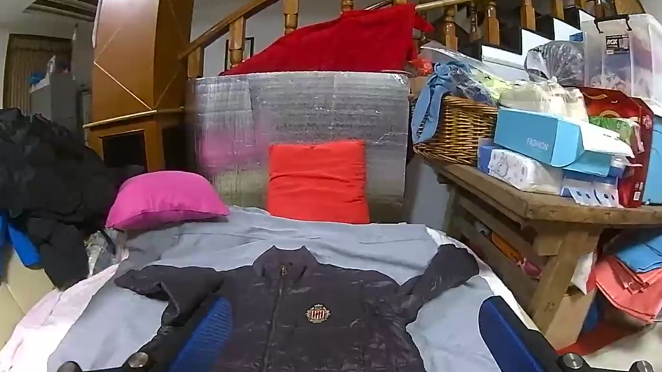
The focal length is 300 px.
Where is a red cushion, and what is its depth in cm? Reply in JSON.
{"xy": [316, 182], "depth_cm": 118.3}
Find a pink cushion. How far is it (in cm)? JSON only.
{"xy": [152, 200], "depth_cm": 74.7}
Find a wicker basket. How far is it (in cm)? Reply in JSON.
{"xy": [467, 121], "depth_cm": 86.4}
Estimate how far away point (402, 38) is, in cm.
114.3
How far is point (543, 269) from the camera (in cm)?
73.6
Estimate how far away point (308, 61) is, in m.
1.168
